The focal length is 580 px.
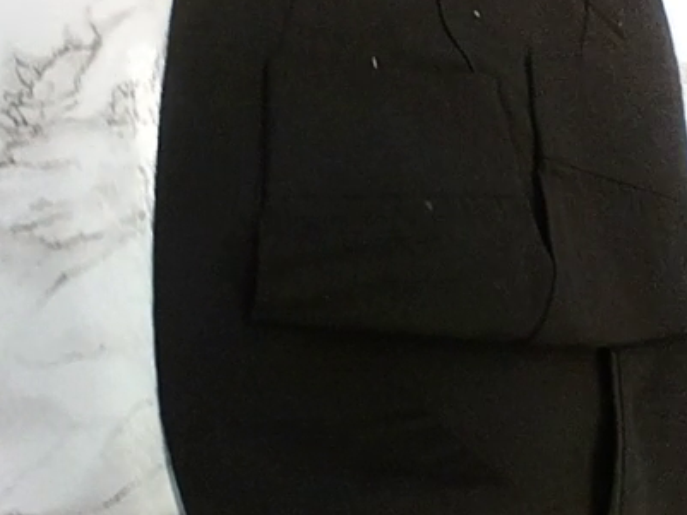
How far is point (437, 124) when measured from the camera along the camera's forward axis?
0.21m

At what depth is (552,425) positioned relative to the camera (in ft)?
0.69

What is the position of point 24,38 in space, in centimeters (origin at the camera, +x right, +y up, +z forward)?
(-10.7, 7.7, 16.8)

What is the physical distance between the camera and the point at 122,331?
0.548ft

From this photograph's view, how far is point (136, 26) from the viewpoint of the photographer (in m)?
0.18

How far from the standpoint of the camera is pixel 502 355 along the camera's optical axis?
208mm

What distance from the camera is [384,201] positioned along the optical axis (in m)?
0.20

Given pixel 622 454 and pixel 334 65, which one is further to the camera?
pixel 622 454

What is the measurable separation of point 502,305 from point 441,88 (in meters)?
0.09

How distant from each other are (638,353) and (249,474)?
0.18 meters

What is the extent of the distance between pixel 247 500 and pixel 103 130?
126 mm

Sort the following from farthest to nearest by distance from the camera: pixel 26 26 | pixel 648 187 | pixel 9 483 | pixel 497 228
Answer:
pixel 648 187 → pixel 497 228 → pixel 26 26 → pixel 9 483

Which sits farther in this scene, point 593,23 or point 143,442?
point 593,23

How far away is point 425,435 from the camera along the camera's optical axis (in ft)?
0.62

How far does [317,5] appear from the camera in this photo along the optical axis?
0.664ft

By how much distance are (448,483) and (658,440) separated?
121 mm

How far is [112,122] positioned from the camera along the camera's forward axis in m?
0.17

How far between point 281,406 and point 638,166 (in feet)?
0.66

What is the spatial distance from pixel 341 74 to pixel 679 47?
240mm

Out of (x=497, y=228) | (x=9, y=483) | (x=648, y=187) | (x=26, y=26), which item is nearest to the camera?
(x=9, y=483)

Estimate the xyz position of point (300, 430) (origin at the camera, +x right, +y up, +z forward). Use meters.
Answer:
(-0.014, -0.054, 0.175)

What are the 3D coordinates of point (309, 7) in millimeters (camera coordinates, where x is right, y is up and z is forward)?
(-13, 93, 201)
